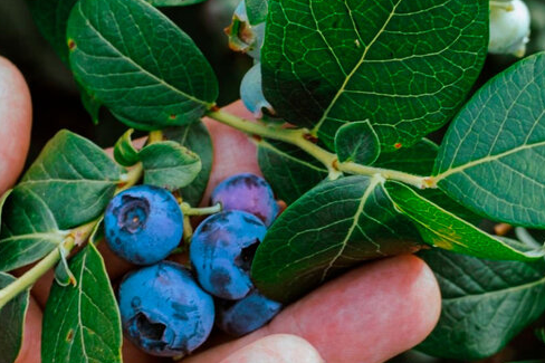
1. I'd like the distance from the camera to the purple blueberry at [165, 309].
Roughly 27.4 cm from the viewpoint.
2. What distance separates the point at [383, 45] from the camera?
Approximately 25.4 cm.
3. camera to the point at [289, 70] distance pls
The depth is 25.8 cm.
4. How far away from the viewer does the point at [537, 204] sit?
Looks like 24.5 cm.
